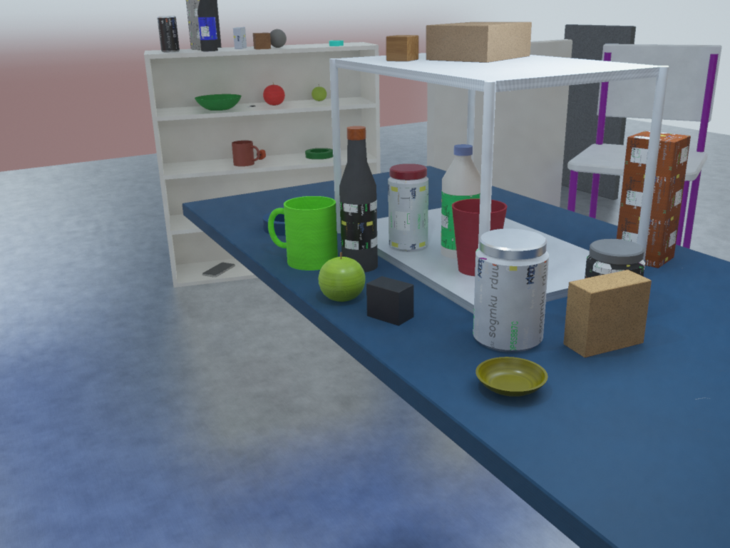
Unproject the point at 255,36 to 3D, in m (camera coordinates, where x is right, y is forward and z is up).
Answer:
(-0.396, 2.599, 0.860)

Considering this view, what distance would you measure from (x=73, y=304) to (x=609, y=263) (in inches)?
87.81

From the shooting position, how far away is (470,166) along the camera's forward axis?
1.146 metres

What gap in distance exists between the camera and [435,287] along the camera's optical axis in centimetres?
109.7

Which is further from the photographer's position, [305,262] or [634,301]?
[305,262]

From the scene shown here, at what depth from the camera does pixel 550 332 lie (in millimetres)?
954

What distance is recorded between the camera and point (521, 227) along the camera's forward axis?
1336 mm

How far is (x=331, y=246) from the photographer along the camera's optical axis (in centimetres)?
119.3

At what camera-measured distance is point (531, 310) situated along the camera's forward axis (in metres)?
0.880

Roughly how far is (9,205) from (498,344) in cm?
382.1

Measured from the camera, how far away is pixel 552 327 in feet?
3.170

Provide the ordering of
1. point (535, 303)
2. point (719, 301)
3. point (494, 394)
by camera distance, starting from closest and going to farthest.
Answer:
point (494, 394) → point (535, 303) → point (719, 301)

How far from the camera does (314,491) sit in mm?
1627

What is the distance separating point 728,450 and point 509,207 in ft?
2.874

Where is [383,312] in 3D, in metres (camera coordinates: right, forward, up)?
(0.025, 0.993, -0.054)

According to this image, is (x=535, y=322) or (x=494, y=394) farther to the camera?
(x=535, y=322)

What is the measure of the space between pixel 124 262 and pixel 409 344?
2.434m
